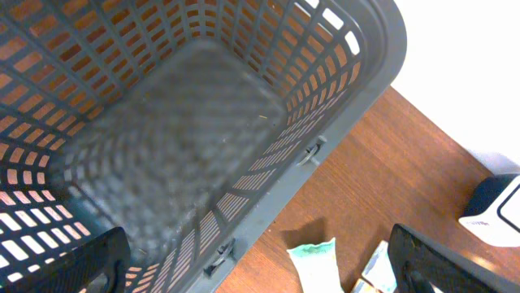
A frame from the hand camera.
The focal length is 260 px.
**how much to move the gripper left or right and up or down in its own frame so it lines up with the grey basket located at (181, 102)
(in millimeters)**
left by 137 millimeters, then down by 59 millimeters

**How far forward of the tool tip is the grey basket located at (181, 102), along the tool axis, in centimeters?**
36.9 centimeters

